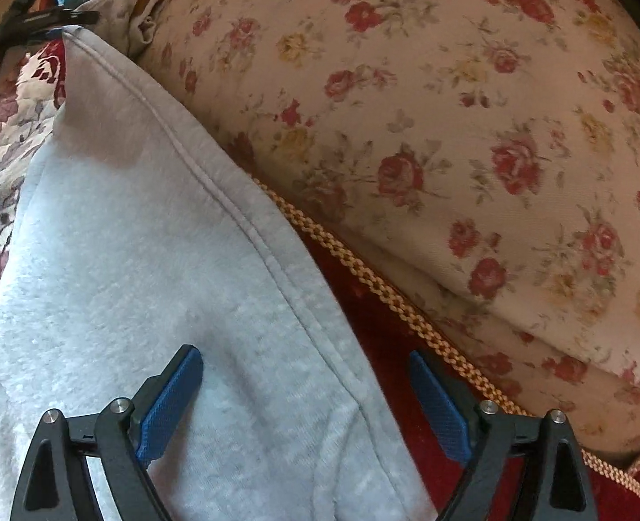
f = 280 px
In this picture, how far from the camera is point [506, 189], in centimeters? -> 10.2 cm
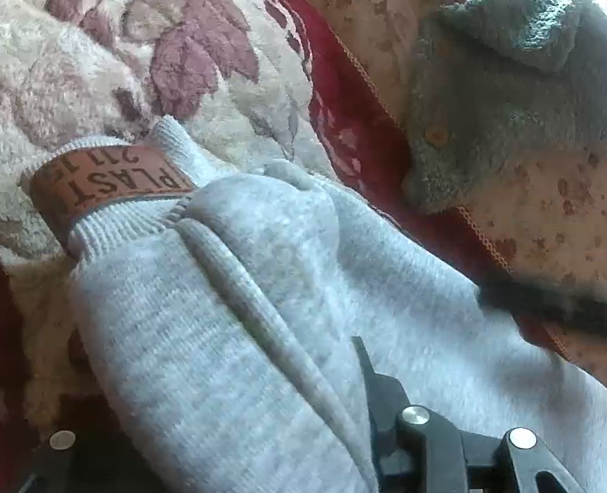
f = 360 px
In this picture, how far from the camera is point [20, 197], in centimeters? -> 10.5 cm
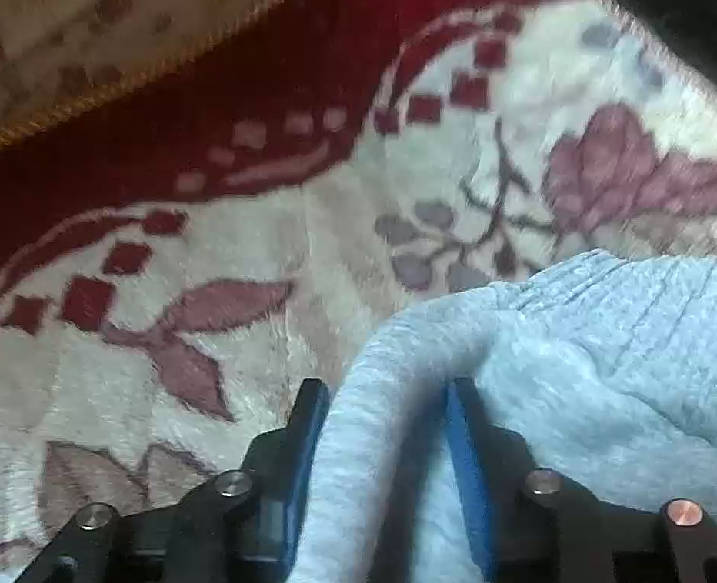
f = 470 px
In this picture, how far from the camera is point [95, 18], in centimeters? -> 21.8 cm
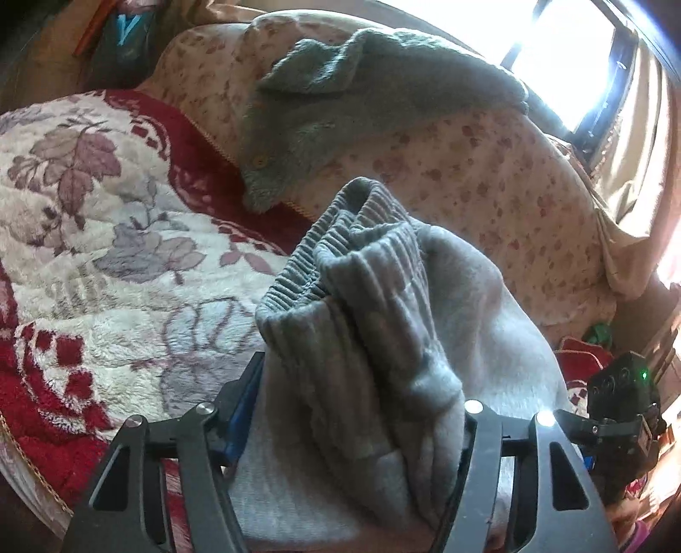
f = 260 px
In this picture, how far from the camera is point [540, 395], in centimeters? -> 11.4 cm
